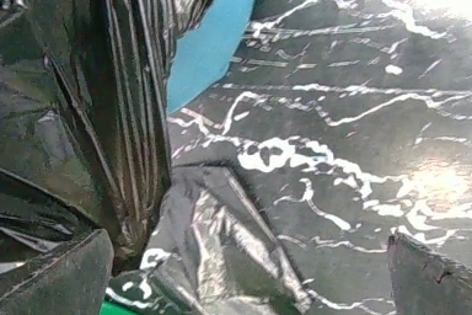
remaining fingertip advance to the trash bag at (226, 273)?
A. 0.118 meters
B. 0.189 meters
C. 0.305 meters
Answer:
A
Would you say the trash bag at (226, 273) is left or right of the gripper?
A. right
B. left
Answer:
B
